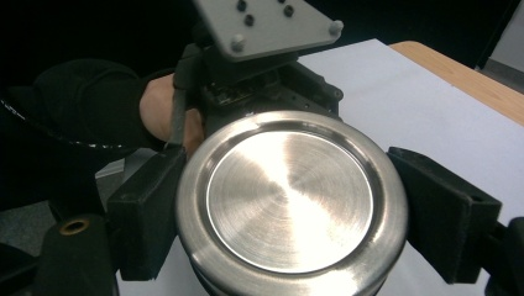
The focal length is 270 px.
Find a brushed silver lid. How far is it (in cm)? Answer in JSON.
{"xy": [292, 209], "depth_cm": 7.6}
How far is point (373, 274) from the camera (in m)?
0.063
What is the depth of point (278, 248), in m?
0.069
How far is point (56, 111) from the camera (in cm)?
23.0
